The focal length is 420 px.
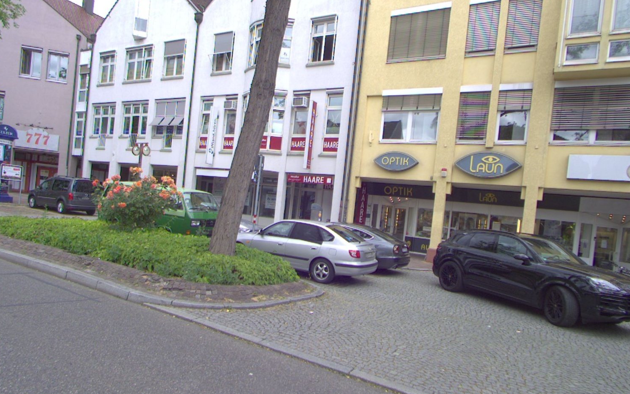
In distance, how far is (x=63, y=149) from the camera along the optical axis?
31.9m

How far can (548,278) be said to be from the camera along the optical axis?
28.9 ft

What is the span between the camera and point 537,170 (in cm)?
1534

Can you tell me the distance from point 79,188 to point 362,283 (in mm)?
17185

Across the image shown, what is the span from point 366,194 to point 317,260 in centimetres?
1139

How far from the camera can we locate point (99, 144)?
1129 inches

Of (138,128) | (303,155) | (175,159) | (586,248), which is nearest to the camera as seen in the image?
(586,248)

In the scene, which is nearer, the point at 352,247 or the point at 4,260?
the point at 4,260

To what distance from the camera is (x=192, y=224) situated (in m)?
12.3

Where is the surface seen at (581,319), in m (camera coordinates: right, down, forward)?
(5.87, 2.61, 9.26)

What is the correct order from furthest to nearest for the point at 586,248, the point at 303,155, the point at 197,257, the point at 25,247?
1. the point at 303,155
2. the point at 586,248
3. the point at 25,247
4. the point at 197,257

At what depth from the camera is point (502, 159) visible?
1583cm

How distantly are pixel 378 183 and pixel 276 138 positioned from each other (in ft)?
18.1

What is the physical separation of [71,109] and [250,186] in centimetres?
3014

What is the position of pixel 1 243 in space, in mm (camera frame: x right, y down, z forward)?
(-6756, 971, 8790)

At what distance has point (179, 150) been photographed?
24580 mm

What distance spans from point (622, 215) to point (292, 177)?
13567 millimetres

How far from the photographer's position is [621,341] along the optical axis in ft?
25.6

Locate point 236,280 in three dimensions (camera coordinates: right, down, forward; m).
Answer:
(-1.35, 1.37, 7.04)

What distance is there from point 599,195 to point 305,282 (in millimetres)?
12517

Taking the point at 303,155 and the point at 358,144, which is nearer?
the point at 358,144

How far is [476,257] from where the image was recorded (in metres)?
10.4

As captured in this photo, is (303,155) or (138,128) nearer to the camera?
(303,155)
